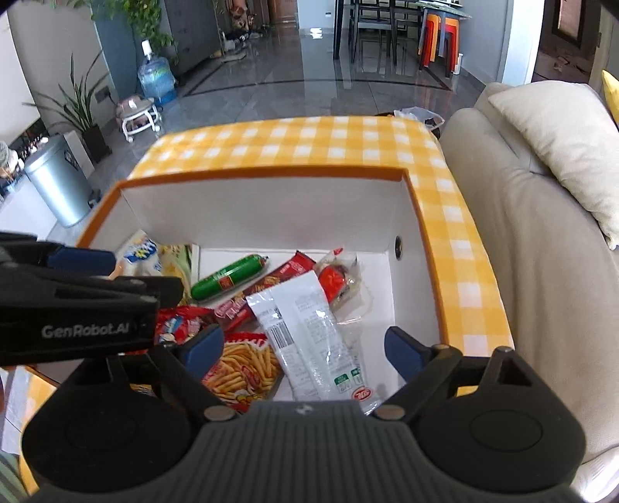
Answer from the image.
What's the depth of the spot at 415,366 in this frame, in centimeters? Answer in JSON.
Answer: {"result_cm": 10.0}
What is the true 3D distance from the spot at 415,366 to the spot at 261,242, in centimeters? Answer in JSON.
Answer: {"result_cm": 24.3}
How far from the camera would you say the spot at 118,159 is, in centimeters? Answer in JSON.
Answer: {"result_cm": 137.9}
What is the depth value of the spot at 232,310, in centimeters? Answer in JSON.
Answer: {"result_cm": 25.2}
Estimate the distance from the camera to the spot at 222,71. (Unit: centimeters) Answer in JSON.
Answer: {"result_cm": 228.8}
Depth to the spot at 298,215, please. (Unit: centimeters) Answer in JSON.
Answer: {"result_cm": 28.0}
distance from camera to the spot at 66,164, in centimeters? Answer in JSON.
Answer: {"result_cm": 89.7}
